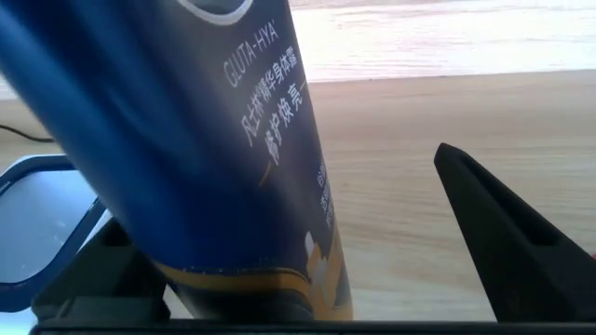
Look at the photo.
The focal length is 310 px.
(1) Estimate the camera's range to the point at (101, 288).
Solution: 65 mm.
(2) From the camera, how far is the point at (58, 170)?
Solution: It's 188 mm away.
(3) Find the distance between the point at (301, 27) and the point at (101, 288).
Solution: Approximately 345 mm.
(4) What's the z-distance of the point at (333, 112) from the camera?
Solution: It's 328 mm away.
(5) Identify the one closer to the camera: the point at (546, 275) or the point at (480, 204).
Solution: The point at (546, 275), it seems.
